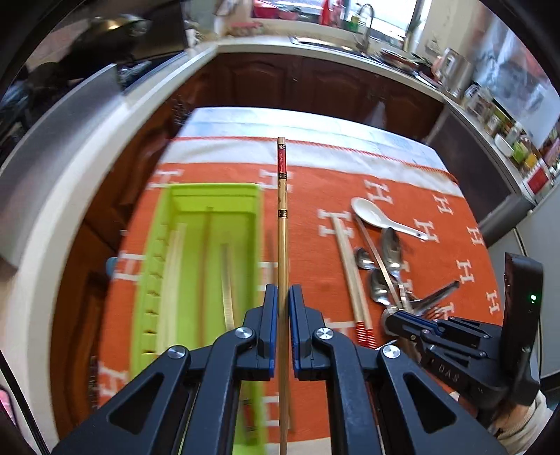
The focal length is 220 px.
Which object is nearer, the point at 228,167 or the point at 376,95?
the point at 228,167

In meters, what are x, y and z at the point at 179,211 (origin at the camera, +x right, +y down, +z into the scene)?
(-0.132, -0.036, 0.263)

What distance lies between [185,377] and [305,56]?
3.187 feet

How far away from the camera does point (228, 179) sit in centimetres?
31.0

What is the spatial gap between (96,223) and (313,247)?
319 millimetres

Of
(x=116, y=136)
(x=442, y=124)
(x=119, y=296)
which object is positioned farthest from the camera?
(x=442, y=124)

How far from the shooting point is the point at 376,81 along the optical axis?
692mm

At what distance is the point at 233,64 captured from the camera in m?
0.657

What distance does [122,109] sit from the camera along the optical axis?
25.4cm

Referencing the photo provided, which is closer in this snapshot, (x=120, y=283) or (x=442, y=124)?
(x=120, y=283)

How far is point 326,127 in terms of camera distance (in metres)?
0.426

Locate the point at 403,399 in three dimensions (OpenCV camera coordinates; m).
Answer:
(0.036, 0.047, 0.042)

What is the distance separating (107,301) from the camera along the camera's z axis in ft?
0.642

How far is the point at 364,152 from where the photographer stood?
389 millimetres

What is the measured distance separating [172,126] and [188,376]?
0.572 metres

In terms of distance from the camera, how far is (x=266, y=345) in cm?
7.5

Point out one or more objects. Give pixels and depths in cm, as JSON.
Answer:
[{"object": "green tray", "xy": [209, 191], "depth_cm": 24.8}]

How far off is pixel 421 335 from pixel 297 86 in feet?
3.134
